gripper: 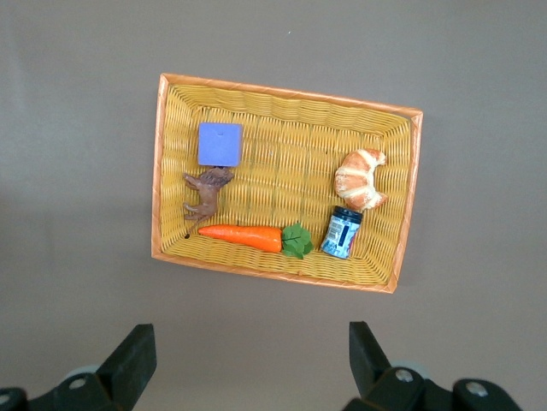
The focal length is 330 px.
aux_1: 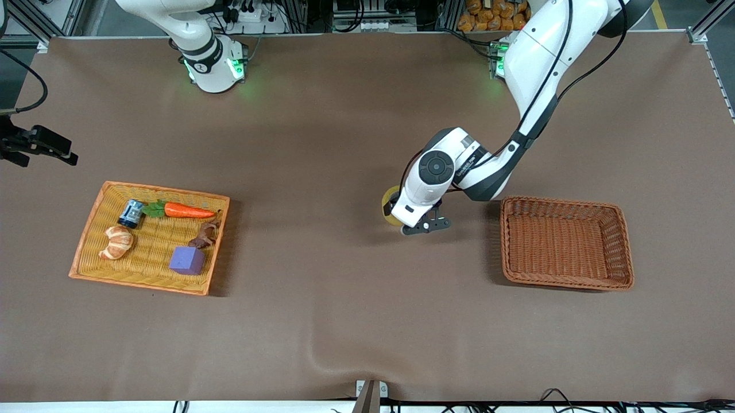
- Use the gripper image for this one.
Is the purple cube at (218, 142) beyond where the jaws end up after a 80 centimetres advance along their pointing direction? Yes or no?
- no
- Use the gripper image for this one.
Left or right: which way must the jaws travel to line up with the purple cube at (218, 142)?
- Measured against the claw, the purple cube at (218, 142) lies left.
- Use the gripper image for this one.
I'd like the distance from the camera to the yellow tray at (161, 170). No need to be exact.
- The camera depth at the yellow tray at (161, 170) is 50 centimetres.
